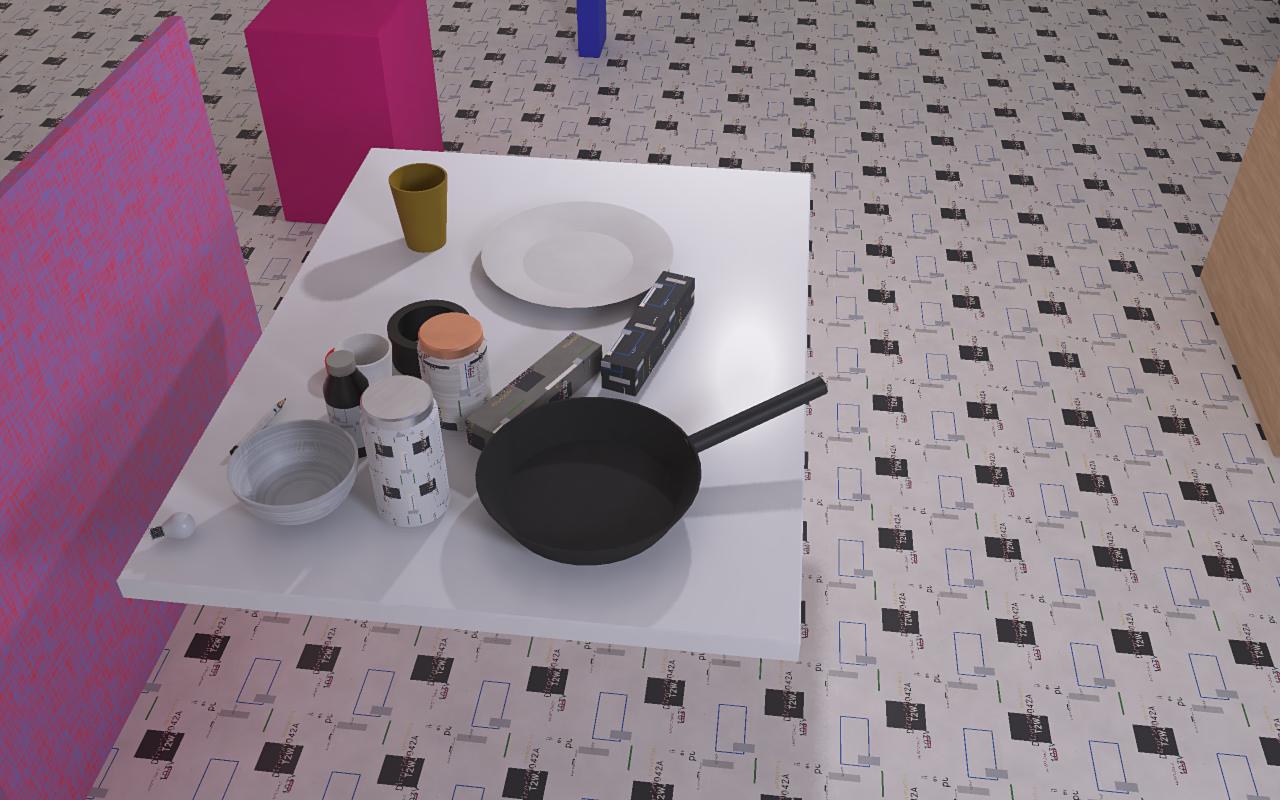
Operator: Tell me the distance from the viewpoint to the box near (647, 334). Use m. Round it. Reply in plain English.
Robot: Along the camera's viewing axis, the box near (647, 334) is 1.5m out.
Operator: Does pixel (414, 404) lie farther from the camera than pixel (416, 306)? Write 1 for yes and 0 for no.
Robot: 0
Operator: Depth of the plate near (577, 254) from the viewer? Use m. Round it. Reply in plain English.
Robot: The estimated depth of the plate near (577, 254) from the camera is 1.7m.
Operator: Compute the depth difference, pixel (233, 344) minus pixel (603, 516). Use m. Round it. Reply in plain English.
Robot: Compared with pixel (603, 516), pixel (233, 344) is farther from the lens by 0.8m.
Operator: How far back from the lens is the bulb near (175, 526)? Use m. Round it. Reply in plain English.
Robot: The distance from the camera to the bulb near (175, 526) comes out to 1.3m.
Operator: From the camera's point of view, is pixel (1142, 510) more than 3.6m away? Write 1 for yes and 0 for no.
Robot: 0
